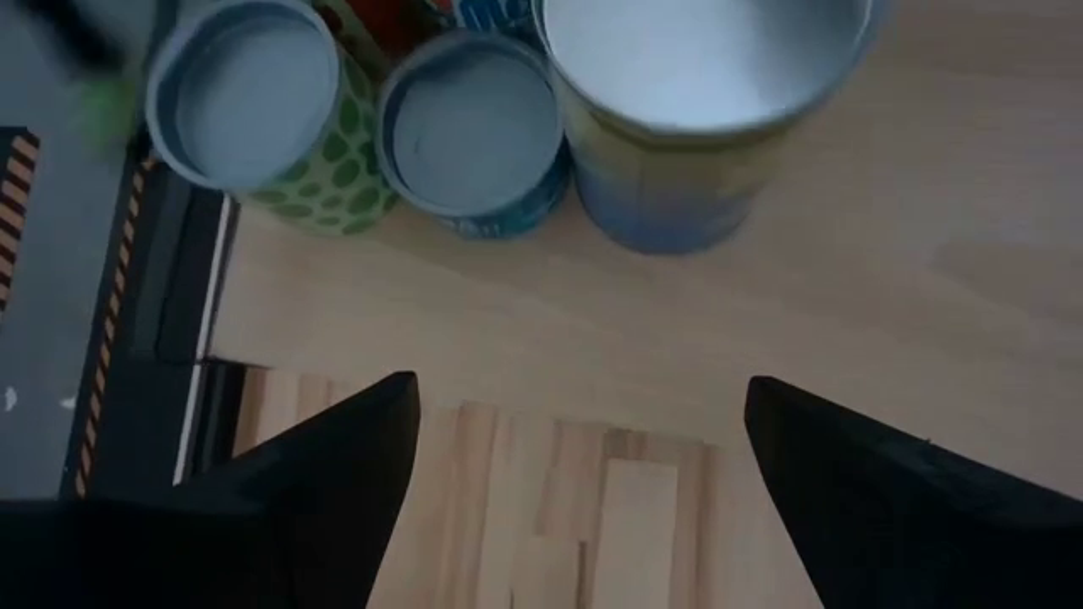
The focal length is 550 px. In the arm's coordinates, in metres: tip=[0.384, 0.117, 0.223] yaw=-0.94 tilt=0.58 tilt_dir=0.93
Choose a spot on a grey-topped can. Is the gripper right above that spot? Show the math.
Grey-topped can: pixel (471, 153)
Going straight down, the gripper lands at: (620, 412)
Offset right in the image ≈ -0.045 m
Offset up in the image ≈ 0.085 m
Image right, in the arm's axes = (cos(yaw), sin(yaw)) = (cos(-0.94), sin(-0.94)) = (0.590, -0.808)
Image up, in the arm's axes = (-sin(yaw), cos(yaw)) = (0.808, 0.590)
Move = offset right × image right + offset up × image up = -0.045 × (0.590, -0.808) + 0.085 × (0.808, 0.590) = (0.042, 0.087) m
New position = tip + move = (0.384, 0.117) + (0.042, 0.087) = (0.426, 0.204) m
Distance to move = √(0.042² + 0.087²) = 0.097 m
Lined up (within 0.02 m)? 0.097 ≥ 0.02, so no
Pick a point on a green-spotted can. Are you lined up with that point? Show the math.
Green-spotted can: pixel (261, 109)
Going straight down, the gripper lands at: (620, 412)
Offset right in the image ≈ -0.106 m
Offset up in the image ≈ 0.094 m
Image right, in the arm's axes = (cos(yaw), sin(yaw)) = (cos(-0.94), sin(-0.94)) = (0.590, -0.808)
Image up, in the arm's axes = (-sin(yaw), cos(yaw)) = (0.808, 0.590)
Move = offset right × image right + offset up × image up = -0.106 × (0.590, -0.808) + 0.094 × (0.808, 0.590) = (0.013, 0.141) m
New position = tip + move = (0.384, 0.117) + (0.013, 0.141) = (0.397, 0.258) m
Distance to move = √(0.013² + 0.141²) = 0.142 m
Lined up (within 0.02 m)? 0.142 ≥ 0.02, so no
